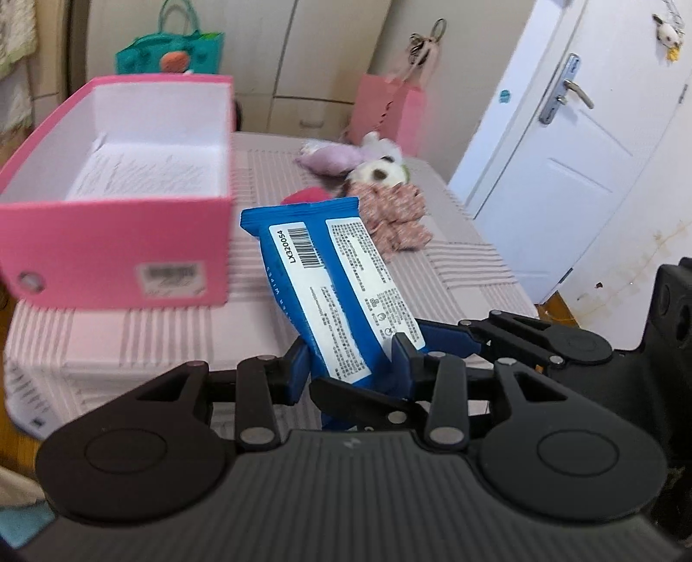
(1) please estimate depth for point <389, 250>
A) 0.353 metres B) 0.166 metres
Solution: A
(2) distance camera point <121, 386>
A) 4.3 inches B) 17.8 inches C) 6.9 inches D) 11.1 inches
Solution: C
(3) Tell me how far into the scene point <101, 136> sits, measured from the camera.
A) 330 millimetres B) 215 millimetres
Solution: A
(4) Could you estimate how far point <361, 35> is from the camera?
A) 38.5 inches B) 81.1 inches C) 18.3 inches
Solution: A
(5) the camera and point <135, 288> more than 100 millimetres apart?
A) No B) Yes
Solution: B
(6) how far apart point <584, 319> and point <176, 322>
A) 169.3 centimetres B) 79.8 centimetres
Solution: A
